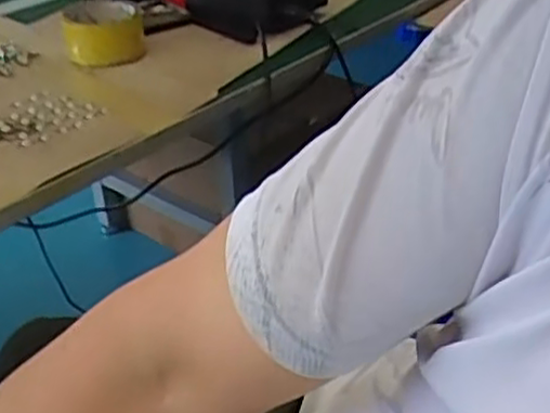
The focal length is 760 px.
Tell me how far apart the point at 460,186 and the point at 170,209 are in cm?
154.2

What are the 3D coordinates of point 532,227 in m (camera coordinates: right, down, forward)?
(0.081, 0.006, 0.234)

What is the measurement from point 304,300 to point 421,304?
4.6 cm

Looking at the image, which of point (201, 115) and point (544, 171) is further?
point (201, 115)

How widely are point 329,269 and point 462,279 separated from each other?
4.9 centimetres

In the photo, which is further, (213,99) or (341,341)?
(213,99)

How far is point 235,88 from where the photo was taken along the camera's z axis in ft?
2.633

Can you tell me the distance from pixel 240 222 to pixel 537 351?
0.477 ft

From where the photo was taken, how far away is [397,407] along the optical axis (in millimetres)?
374

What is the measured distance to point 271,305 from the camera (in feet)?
1.010

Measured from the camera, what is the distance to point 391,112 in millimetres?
270

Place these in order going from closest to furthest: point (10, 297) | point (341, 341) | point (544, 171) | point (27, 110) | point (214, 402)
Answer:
point (544, 171)
point (341, 341)
point (214, 402)
point (27, 110)
point (10, 297)

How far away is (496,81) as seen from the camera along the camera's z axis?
0.758ft

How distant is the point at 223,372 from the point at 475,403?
12.1 centimetres

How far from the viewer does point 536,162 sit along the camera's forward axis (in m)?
0.223

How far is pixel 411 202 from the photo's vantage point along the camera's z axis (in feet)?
0.845

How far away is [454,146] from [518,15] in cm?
4.5

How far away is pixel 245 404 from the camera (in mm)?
358

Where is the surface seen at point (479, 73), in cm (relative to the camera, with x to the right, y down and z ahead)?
(6.4, -4.2, 23.6)

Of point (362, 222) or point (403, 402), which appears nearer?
point (362, 222)

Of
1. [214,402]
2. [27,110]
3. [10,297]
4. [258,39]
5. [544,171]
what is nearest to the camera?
[544,171]

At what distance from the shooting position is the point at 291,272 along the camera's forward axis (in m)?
0.302

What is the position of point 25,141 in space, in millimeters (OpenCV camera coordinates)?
(-227, -59, 699)
